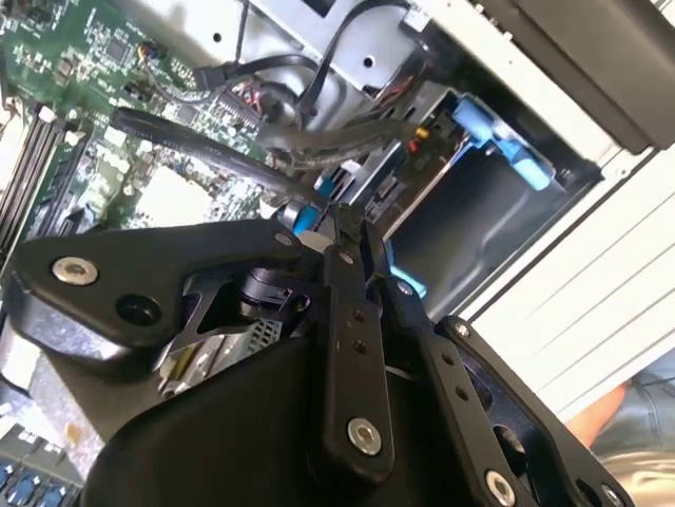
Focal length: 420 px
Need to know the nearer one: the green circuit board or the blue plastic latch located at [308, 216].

The blue plastic latch

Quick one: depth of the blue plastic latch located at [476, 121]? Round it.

Approx. 16 cm

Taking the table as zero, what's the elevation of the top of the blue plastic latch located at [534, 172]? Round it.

Approx. 16 cm

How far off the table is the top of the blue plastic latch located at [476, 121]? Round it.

Approx. 16 cm

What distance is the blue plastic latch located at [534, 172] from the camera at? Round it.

Approx. 16 cm

